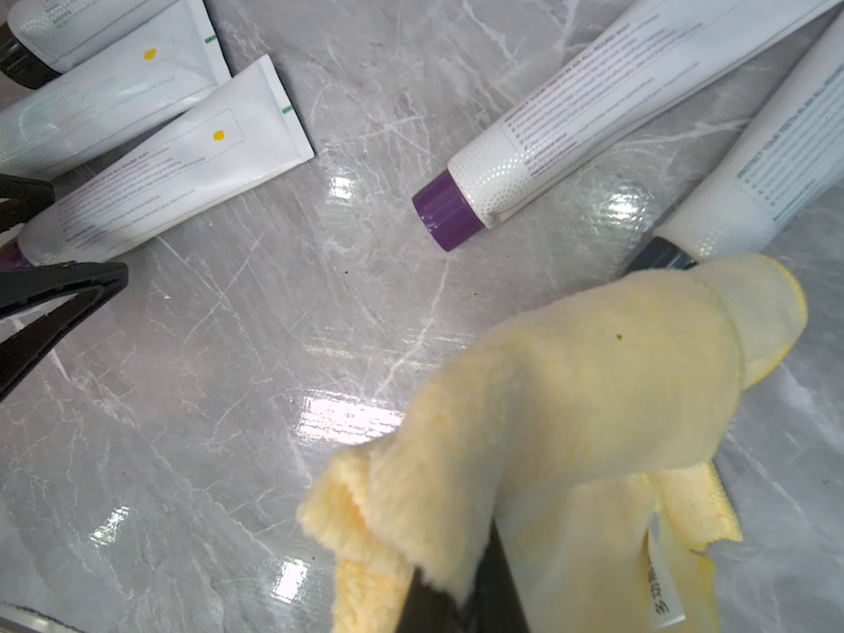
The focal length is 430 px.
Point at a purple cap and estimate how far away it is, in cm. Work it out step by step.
Position in the image: (448, 217)
Edge pixels: (427, 184), (464, 240)
Span in the image = √((464 - 427)² + (240 - 184)²) = 67 px
True span ≈ 2.5 cm
Distance = focal length · true span / span in the image = 430 · 2.5 / 67 = 16.0 cm
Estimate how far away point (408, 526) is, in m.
0.070
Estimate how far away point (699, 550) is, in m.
0.171
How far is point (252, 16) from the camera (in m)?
0.210
